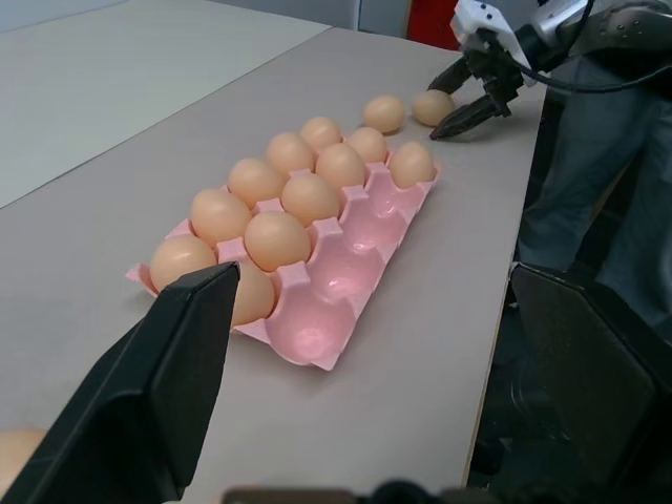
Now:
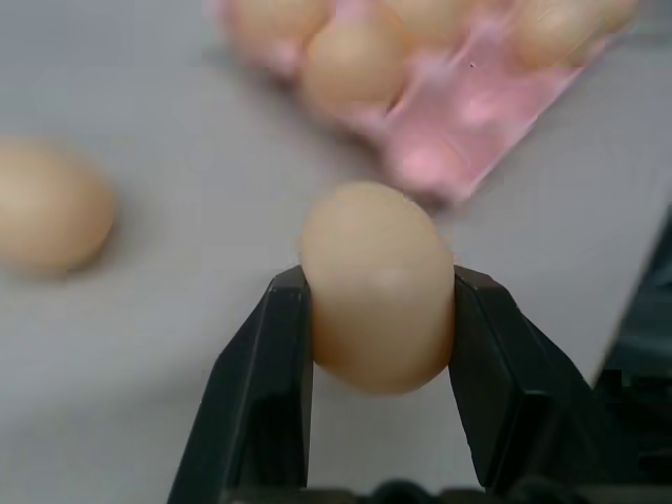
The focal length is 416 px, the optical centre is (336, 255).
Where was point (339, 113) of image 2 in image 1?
[233, 327]
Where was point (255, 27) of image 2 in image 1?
[164, 284]
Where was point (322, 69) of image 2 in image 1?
hidden
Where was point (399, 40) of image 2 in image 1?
[264, 262]
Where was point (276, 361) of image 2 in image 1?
on the gripper
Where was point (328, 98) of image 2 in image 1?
hidden
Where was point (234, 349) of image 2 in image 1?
on the gripper
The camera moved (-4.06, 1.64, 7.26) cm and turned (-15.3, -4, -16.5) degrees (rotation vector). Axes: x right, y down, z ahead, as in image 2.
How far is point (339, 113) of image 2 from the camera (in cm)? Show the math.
Match in image 1: (233, 327)
Lens distortion: small
With the camera's turn undone = (233, 327) rotated by (15.3, 4, 16.5) degrees = (263, 189)
Shift in x = 263 - 339 = -76 px
Pixels from centre = 263 - 336 = -73 px
Depth = (focal length * move right - pixels from centre * move ahead) / shift = (416 * (-4.06) - (-73) * 7.26) / (-76) = (-1688.96 - (-529.98)) / (-76) = -1158.98 / (-76) = 15.2 cm
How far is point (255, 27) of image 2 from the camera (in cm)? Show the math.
Match in image 1: (164, 284)
Lens distortion: small
With the camera's turn undone = (164, 284) rotated by (15.3, 4, 16.5) degrees = (207, 127)
Shift in y = 127 - 27 = 100 px
Pixels from centre = 127 - 255 = -128 px
Depth = (focal length * move down - pixels from centre * move ahead) / shift = (416 * 1.64 - (-128) * 7.26) / 100 = (682.24 - (-929.28)) / 100 = 1611.52 / 100 = 16.1 cm
